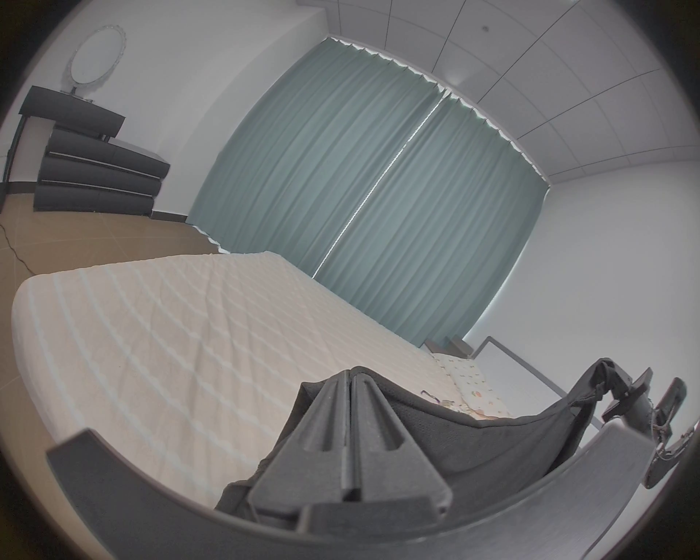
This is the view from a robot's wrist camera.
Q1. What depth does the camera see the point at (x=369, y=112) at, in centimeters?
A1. Approximately 147.2 centimeters

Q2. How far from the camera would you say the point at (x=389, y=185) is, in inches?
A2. Approximately 63.1 inches

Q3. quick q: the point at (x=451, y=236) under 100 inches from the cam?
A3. Yes

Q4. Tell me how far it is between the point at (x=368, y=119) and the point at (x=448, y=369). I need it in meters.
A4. Approximately 2.330 meters

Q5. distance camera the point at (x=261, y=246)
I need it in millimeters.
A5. Approximately 1745 millimeters

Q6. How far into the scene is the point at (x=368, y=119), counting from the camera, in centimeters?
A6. Approximately 148.6 centimeters

